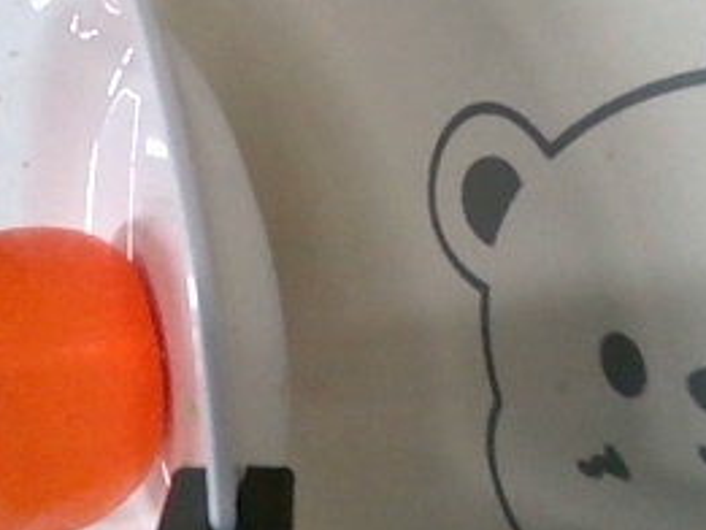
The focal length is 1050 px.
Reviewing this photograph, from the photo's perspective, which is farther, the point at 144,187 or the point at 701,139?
the point at 144,187

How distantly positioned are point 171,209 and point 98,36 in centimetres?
4.7

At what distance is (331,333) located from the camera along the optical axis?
24.5cm

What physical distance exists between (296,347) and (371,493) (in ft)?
0.129

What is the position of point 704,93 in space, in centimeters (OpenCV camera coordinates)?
(5.2, -2.6, 15.5)

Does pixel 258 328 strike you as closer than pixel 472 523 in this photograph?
Yes

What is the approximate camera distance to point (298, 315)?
10.00 inches

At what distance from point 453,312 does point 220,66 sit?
0.319 feet

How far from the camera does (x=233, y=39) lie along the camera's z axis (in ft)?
0.841

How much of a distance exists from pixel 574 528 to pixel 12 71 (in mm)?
180

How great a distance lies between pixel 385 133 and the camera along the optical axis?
216 millimetres

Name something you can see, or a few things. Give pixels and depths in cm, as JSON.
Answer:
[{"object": "orange", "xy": [28, 385], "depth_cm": 23.0}, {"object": "plate", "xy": [128, 150], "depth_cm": 25.0}]

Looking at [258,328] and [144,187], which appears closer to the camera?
[258,328]

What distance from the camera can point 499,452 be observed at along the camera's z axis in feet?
0.675

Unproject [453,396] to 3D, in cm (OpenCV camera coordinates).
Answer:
(2.0, 2.6, 21.4)

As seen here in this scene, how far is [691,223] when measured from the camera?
6.35 inches

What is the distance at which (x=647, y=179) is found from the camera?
166 mm

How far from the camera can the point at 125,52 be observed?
241 millimetres
